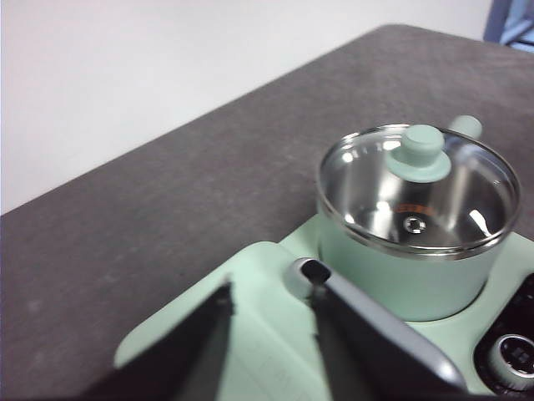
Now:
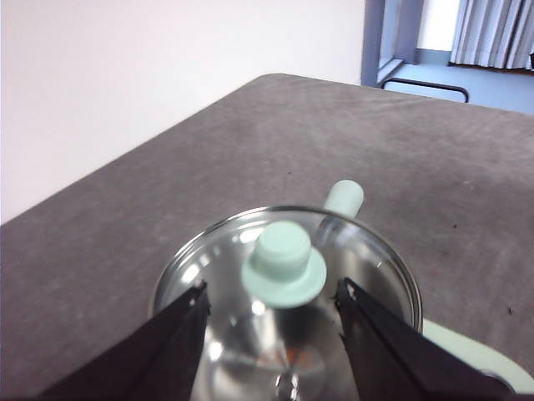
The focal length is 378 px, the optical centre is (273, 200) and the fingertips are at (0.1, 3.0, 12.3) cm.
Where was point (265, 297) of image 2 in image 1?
[402, 175]
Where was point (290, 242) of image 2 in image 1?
[430, 137]
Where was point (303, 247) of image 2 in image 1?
[438, 142]
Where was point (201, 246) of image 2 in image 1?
[355, 144]
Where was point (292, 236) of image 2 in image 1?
[429, 135]
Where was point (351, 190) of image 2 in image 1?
[471, 124]
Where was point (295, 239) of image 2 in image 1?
[434, 136]
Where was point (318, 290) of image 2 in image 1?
[442, 176]
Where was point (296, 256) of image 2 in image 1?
[433, 146]
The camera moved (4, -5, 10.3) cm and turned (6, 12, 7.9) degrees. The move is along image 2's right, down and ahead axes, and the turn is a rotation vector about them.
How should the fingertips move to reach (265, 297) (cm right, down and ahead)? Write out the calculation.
Match in image 1: (402, 175)
Lens distortion: small
Corrected for the turn = (402, 175) rotated by (-6, -12, -7.9) degrees = (317, 204)
Shift in y = 204 − 297 = -93 px
Pixels from centre = 204 − 200 = 4 px
Depth = (focal length × move down − pixels from centre × move ahead) / shift = (378 × (-5) − 4 × 10.3) / (-93) = (-1890 − 41.2) / (-93) = -1931.2 / (-93) = 20.8 cm
Right of the camera = (x − centre x) × depth / focal length = (265 − 273) × 20.8 / 378 = -0.4 cm
Down from the camera = (y − centre y) × depth / focal length = (297 − 200) × 20.8 / 378 = 5.3 cm
From the fingertips = (right, down, depth) − fingertips = (-0.4, 5.3, 20.8) − (0.1, 3.0, 12.3) = (-0.5, 2.3, 8.5) cm
Between the fingers? no
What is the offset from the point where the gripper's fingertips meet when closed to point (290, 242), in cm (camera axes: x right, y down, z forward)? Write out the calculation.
Match in image 1: (430, 137)
Lens distortion: small
Corrected for the turn = (430, 137) rotated by (-6, -12, -7.9) degrees = (336, 165)
Shift in y = 165 − 242 = -77 px
Pixels from centre = 165 − 200 = -35 px
Depth = (focal length × move down − pixels from centre × move ahead) / shift = (378 × (-5) − (-35) × 10.3) / (-77) = (-1890 − (-360.5)) / (-77) = -1529.5 / (-77) = 19.9 cm
Right of the camera = (x − centre x) × depth / focal length = (290 − 273) × 19.9 / 378 = 0.9 cm
Down from the camera = (y − centre y) × depth / focal length = (242 − 200) × 19.9 / 378 = 2.2 cm
From the fingertips = (right, down, depth) − fingertips = (0.9, 2.2, 19.9) − (0.1, 3.0, 12.3) = (0.8, -0.8, 7.6) cm
Between the fingers? no
